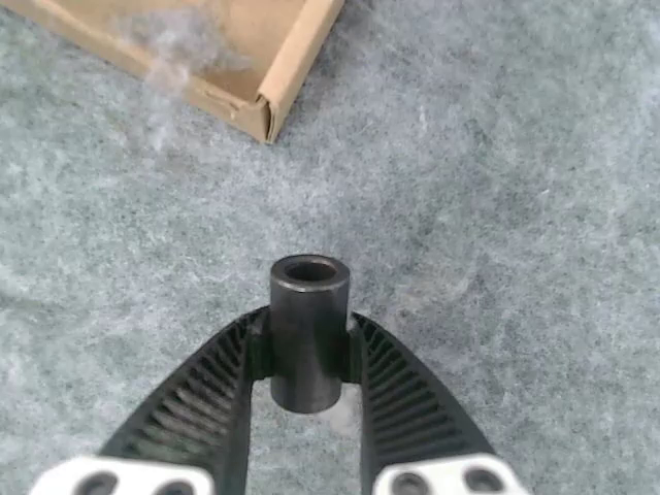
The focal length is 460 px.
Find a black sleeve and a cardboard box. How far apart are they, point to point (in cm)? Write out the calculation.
Black sleeve: pixel (306, 310), depth ~ 11.0 cm
Cardboard box: pixel (270, 104), depth ~ 11.3 cm
Difference across the image ~ 5.0 cm
Depth difference = 11.3 - 11.0 = 0.3 cm
Total distance = sqrt(difference across the image**2 + depth difference**2) = sqrt(5.0**2 + 0.3**2) = 5.0 cm
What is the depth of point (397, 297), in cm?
15.2
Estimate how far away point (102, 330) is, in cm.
14.3
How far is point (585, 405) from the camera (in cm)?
15.6
